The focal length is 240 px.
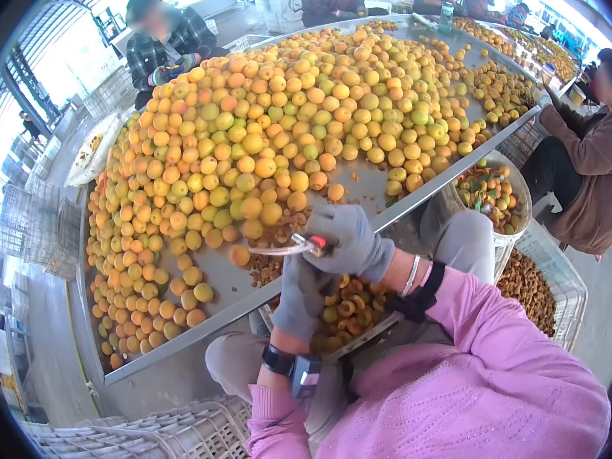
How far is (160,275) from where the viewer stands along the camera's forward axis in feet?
1.548

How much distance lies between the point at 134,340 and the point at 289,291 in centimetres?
44.7

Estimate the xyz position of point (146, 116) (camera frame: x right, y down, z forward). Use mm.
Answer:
(-399, -277, 431)

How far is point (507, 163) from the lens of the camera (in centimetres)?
54.5

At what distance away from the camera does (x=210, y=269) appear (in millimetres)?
502

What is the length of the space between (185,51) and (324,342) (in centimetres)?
136.8

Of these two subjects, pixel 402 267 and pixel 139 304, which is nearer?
pixel 402 267

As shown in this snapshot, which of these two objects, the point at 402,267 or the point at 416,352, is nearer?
the point at 402,267

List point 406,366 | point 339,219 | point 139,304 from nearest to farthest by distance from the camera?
point 339,219
point 406,366
point 139,304

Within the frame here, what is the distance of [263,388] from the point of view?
0.930 ft

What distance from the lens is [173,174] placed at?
477mm

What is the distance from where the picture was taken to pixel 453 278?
0.277m

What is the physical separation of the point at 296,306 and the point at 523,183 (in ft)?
2.556

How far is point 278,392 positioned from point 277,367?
0.042 metres

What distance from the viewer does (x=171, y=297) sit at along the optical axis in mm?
495

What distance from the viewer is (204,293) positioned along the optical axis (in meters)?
0.436

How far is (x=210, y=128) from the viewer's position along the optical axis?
0.528 m

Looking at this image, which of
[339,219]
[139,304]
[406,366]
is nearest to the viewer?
[339,219]

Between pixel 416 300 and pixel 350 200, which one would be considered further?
pixel 350 200

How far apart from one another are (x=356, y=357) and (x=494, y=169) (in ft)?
2.367

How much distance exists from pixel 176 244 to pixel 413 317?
1.655 feet

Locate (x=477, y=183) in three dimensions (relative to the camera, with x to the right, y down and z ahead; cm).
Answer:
(50.1, -13.7, 54.7)

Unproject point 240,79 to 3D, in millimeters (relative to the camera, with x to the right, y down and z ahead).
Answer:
(-164, -361, 469)
